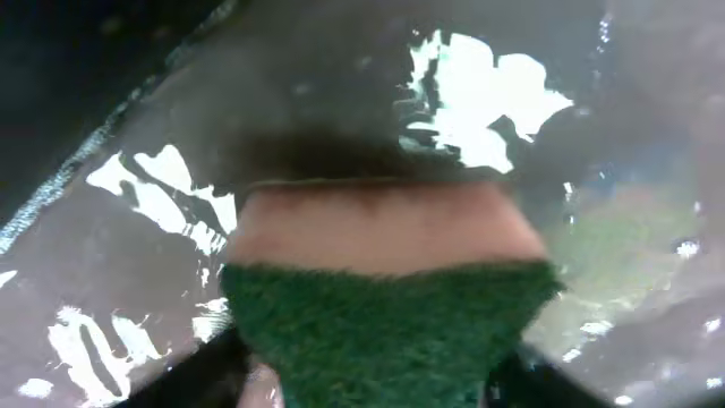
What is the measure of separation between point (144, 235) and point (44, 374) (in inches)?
2.10

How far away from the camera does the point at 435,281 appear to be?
0.195ft

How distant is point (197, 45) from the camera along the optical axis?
0.200ft

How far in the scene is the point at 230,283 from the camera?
0.062 m

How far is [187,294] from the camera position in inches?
3.31

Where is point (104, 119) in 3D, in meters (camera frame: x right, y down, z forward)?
(-0.047, -0.015, 0.065)

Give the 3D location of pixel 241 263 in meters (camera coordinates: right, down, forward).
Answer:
(-0.020, 0.010, 0.061)

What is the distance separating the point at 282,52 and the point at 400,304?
47 mm

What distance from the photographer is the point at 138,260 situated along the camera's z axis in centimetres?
7.9

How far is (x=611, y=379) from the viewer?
10.7 cm

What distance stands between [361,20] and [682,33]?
0.187 feet

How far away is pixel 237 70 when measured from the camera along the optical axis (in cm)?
6.3

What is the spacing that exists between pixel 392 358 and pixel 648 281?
0.071 meters

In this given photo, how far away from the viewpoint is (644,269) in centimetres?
8.9

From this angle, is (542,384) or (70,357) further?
(70,357)

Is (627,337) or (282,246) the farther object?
(627,337)

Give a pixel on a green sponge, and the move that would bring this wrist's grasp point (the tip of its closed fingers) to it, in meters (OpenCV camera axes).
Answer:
[385,330], offset (0.005, -0.013, -0.033)
